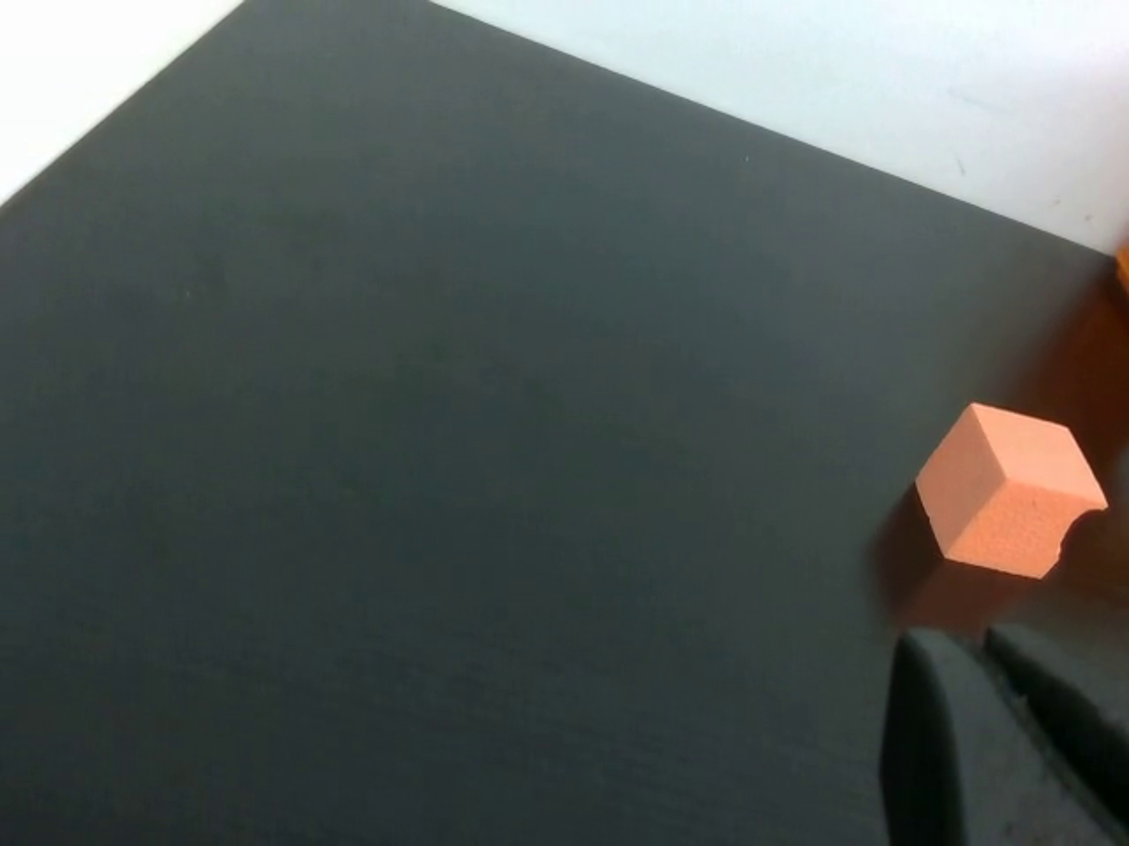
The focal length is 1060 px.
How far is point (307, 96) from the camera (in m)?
0.434
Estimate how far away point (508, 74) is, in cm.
51.3
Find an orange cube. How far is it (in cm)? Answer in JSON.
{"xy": [1006, 492], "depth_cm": 32.2}
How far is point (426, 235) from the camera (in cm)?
38.5
